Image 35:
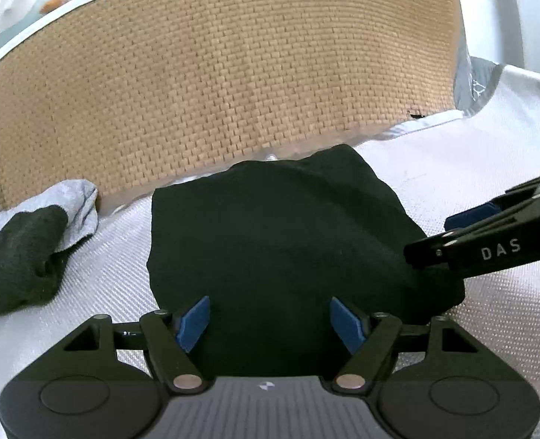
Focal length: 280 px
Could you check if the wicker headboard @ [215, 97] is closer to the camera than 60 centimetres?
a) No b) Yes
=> b)
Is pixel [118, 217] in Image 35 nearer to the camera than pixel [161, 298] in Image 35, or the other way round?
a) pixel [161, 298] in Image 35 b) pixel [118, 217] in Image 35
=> a)
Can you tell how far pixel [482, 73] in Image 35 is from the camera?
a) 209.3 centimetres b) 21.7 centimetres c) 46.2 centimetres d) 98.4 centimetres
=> c)
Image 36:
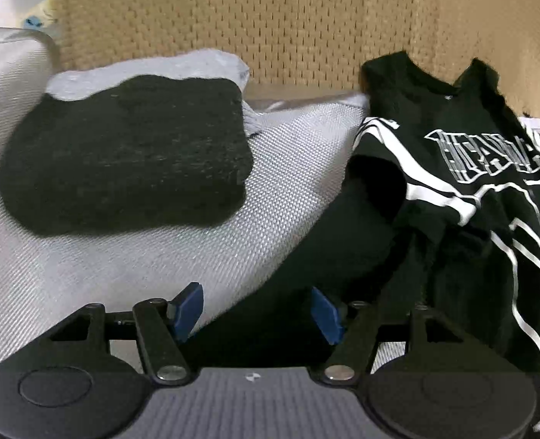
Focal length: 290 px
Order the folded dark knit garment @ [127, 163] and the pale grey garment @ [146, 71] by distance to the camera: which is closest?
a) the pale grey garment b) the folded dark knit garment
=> b)
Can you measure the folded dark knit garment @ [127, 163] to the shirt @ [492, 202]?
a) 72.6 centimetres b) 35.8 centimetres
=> b)
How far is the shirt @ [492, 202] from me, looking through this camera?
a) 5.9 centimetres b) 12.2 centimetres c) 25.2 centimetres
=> c)
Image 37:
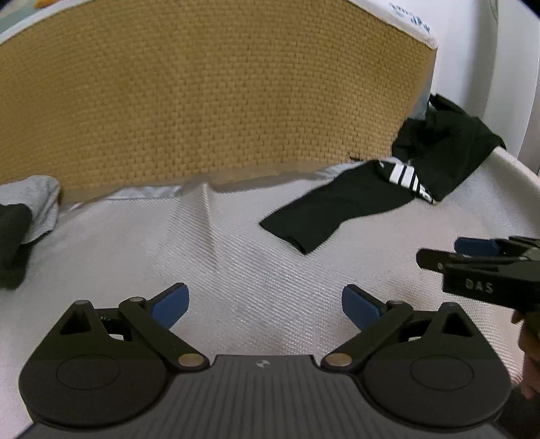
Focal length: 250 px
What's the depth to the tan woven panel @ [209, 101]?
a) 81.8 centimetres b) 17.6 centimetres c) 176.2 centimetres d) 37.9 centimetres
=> d)
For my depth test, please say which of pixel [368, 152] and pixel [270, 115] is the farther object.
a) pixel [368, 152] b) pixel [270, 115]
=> a)
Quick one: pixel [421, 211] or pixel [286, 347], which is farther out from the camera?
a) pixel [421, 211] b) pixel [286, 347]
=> a)
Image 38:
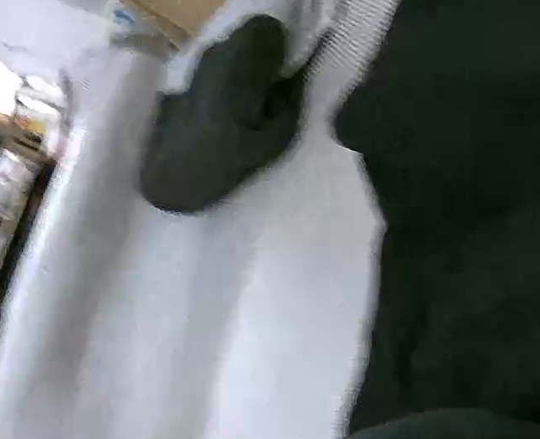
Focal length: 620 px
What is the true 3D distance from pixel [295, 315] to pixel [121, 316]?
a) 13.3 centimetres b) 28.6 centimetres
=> b)
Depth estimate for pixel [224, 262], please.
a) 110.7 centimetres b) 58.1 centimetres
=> b)
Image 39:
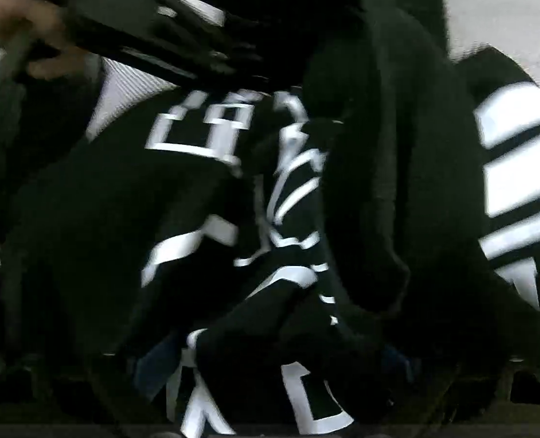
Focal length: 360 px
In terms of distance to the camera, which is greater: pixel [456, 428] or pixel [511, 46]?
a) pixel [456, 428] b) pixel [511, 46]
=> b)
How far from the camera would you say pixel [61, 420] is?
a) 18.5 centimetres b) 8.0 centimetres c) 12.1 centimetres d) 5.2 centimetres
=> d)
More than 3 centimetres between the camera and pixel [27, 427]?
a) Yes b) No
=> a)
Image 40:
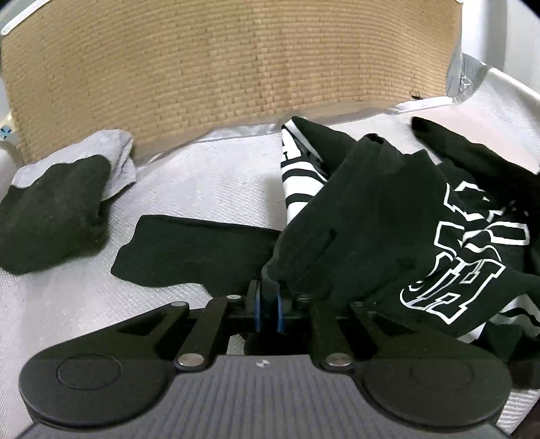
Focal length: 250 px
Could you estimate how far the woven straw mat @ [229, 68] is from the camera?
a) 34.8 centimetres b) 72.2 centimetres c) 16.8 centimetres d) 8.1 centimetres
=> a)
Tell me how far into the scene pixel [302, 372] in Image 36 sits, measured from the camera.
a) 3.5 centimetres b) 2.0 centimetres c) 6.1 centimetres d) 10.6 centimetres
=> c)
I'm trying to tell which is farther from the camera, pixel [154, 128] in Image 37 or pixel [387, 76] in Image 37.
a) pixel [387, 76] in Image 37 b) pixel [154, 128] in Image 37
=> a)
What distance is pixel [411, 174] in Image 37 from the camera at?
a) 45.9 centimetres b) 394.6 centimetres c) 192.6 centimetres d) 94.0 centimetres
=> a)
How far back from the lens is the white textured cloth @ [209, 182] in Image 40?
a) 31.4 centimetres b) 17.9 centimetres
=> a)
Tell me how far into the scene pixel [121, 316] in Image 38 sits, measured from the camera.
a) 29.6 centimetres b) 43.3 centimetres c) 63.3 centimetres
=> c)
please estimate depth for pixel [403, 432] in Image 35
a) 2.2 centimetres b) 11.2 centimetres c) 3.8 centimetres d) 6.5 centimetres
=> c)
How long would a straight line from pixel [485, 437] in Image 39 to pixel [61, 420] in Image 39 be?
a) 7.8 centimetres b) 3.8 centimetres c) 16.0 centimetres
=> a)
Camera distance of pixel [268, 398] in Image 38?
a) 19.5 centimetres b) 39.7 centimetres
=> b)
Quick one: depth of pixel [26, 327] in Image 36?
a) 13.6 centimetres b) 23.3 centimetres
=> a)
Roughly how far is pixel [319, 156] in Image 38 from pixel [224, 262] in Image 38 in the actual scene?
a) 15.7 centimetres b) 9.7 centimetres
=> a)
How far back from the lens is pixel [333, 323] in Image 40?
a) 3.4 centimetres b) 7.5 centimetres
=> b)
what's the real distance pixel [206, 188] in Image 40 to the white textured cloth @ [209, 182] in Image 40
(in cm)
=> 1.2 centimetres
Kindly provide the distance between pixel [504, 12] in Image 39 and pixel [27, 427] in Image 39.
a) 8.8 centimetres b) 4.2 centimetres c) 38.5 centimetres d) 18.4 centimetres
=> c)
